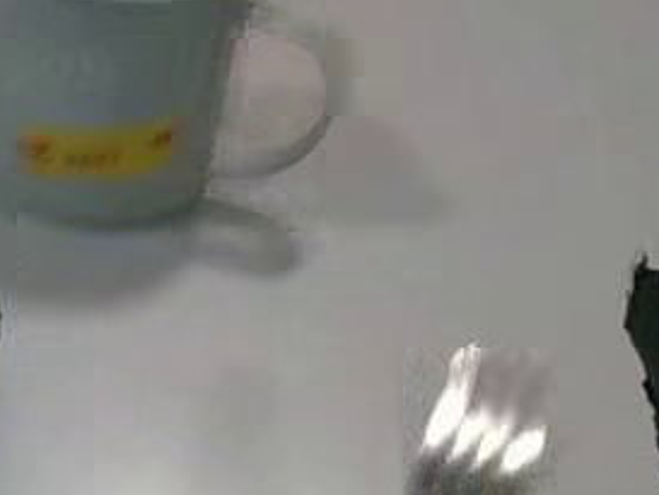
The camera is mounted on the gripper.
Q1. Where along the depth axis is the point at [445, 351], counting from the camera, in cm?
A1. Maybe 27.3 centimeters.

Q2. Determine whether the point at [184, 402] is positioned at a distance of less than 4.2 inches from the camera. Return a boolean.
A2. false

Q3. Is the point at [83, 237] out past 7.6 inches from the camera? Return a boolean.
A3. true

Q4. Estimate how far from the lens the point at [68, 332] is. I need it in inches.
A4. It's roughly 9.7 inches from the lens.

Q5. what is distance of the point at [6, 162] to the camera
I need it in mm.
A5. I'd say 260 millimeters.

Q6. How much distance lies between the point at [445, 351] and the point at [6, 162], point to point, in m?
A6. About 0.131 meters, straight-line.

